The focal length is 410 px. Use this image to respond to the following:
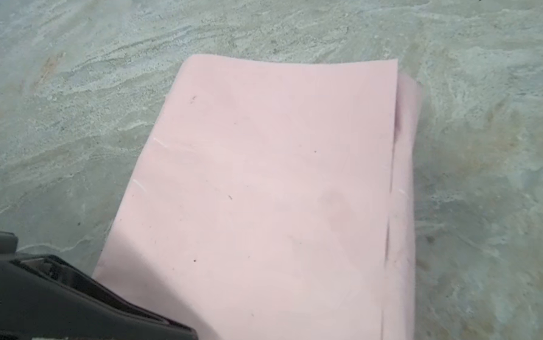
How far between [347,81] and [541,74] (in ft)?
0.596

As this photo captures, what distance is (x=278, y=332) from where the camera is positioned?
158 mm

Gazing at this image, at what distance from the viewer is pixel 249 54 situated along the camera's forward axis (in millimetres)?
393

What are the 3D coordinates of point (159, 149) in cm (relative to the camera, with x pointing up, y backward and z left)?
(1.0, -22.4, 6.4)

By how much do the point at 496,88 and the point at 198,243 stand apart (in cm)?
25.9

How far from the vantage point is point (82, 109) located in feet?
1.227

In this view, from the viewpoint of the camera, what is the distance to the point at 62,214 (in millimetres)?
302

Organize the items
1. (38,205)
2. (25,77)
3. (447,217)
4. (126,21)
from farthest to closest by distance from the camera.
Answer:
(126,21), (25,77), (38,205), (447,217)

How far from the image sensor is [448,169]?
297 mm

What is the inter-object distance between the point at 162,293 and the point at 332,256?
0.075m

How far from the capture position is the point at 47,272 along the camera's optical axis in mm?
154

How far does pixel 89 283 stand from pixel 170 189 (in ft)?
0.203

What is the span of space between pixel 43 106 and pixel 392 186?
346mm

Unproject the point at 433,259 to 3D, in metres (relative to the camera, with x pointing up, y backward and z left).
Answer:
(-0.051, -0.259, -0.093)

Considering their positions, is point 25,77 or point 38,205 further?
point 25,77

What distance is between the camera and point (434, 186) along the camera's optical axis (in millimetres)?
289

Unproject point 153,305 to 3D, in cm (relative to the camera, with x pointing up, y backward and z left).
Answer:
(-5.6, -17.0, 5.3)

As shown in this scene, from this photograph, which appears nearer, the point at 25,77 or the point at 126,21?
the point at 25,77

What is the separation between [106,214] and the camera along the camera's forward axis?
299 millimetres

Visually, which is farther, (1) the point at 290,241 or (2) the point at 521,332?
(2) the point at 521,332

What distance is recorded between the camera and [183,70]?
261 mm

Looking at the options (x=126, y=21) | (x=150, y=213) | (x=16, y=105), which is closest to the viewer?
(x=150, y=213)

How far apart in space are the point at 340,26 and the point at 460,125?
143 mm
